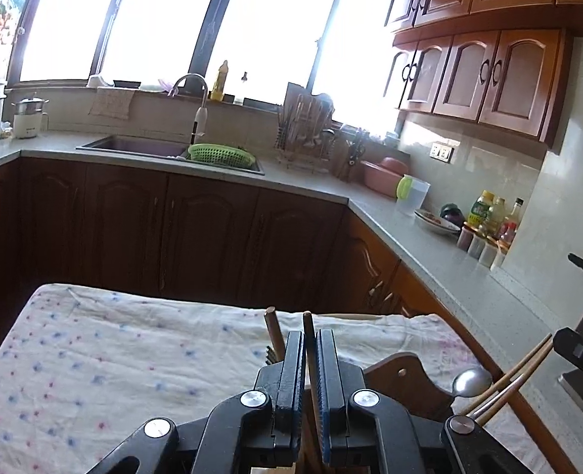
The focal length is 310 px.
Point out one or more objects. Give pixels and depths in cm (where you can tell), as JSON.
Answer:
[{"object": "wooden chopstick", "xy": [309, 333]}, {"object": "sink", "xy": [135, 145]}, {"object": "white flowered tablecloth", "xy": [94, 373], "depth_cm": 29.2}, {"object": "spoon", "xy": [471, 381]}]

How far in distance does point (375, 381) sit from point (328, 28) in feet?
6.46

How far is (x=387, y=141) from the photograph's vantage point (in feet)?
5.90

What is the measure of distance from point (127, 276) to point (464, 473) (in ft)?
4.51

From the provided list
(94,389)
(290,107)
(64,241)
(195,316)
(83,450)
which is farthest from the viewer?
(290,107)

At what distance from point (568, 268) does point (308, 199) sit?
3.120 ft

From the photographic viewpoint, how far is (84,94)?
130.6 cm

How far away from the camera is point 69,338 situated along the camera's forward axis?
32.2 centimetres

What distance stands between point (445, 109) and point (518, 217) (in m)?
0.52

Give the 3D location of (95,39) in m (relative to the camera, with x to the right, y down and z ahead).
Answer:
(-1.197, -1.221, 1.327)

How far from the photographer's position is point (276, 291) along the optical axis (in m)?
1.38

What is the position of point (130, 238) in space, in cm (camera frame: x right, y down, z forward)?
(-64.9, -0.5, 114.3)

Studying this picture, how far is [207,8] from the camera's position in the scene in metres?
1.43

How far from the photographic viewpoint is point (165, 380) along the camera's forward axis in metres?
0.32

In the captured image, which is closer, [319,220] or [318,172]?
[319,220]

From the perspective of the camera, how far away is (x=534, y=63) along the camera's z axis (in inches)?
25.99

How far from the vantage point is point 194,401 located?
0.31 meters

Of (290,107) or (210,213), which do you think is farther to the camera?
(290,107)
